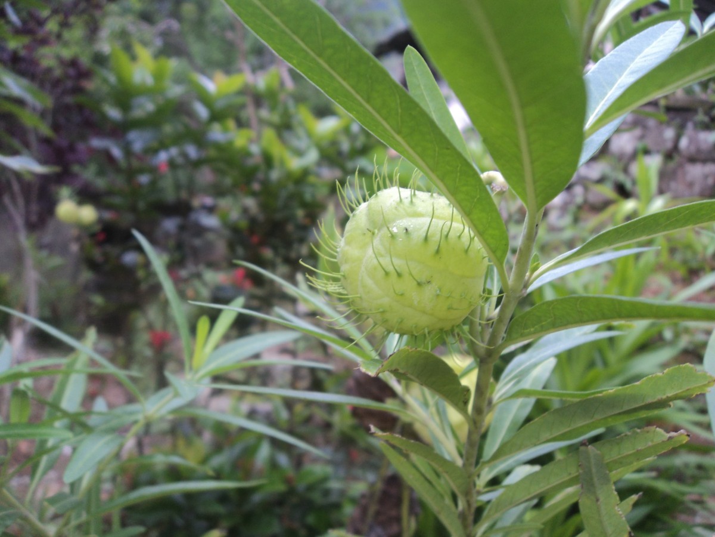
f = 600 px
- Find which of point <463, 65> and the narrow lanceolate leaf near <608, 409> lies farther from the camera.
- The narrow lanceolate leaf near <608, 409>
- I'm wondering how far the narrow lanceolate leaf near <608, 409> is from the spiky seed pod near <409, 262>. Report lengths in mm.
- Approx. 93 mm
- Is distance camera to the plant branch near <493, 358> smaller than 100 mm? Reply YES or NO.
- NO
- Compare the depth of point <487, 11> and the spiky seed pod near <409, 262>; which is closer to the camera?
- Point <487, 11>
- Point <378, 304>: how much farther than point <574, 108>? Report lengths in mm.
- Approx. 62 mm
